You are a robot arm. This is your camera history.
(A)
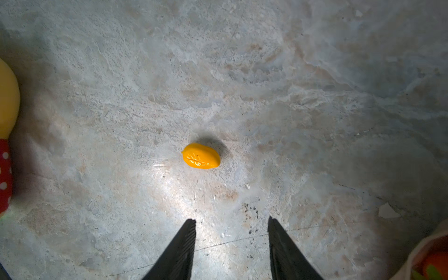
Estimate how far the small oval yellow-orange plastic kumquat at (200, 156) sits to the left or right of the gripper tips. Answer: It comes to 1.0 in to the left.
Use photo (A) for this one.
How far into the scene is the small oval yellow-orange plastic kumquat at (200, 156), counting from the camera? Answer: The depth is 5.9 in.
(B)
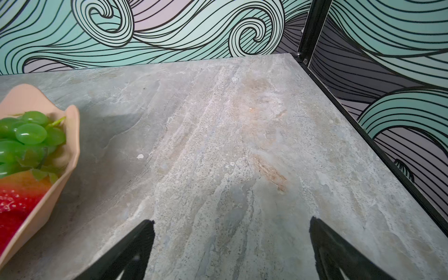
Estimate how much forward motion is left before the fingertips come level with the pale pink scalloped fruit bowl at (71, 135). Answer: 3.3 in.
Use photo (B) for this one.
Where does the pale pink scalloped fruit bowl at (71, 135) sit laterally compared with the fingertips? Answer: Estimate: 6.2 in to the left.
